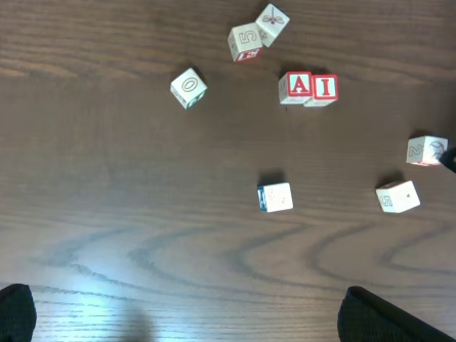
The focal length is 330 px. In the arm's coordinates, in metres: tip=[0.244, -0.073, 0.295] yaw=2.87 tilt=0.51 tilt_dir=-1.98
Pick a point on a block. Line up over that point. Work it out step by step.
Block: at (397, 195)
Going straight down, the gripper lands at: (162, 225)
Offset right in the image ≈ 0.274 m
Offset up in the image ≈ 0.040 m
Image right, in the arm's axes = (cos(yaw), sin(yaw)) = (cos(2.87), sin(2.87)) = (-0.963, 0.268)
Image up, in the arm's axes = (-sin(yaw), cos(yaw)) = (-0.268, -0.963)
Move = offset right × image right + offset up × image up = 0.274 × (-0.963, 0.268) + 0.040 × (-0.268, -0.963) = (-0.275, 0.035) m
New position = tip + move = (0.244, -0.073) + (-0.275, 0.035) = (-0.031, -0.038) m
Length of the move = √((-0.275)² + 0.035²) = 0.277 m
Lined up already (within 0.02 m)? 0.277 ≥ 0.02, so no
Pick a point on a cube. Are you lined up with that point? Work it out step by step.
Cube: at (246, 45)
Going straight down, the gripper lands at: (162, 225)
Offset right in the image ≈ 0.092 m
Offset up in the image ≈ 0.209 m
Image right, in the arm's axes = (cos(yaw), sin(yaw)) = (cos(2.87), sin(2.87)) = (-0.963, 0.268)
Image up, in the arm's axes = (-sin(yaw), cos(yaw)) = (-0.268, -0.963)
Move = offset right × image right + offset up × image up = 0.092 × (-0.963, 0.268) + 0.209 × (-0.268, -0.963) = (-0.145, -0.177) m
New position = tip + move = (0.244, -0.073) + (-0.145, -0.177) = (0.099, -0.250) m
Length of the move = √((-0.145)² + (-0.177)²) = 0.229 m
Lined up (within 0.02 m)? 0.229 ≥ 0.02, so no
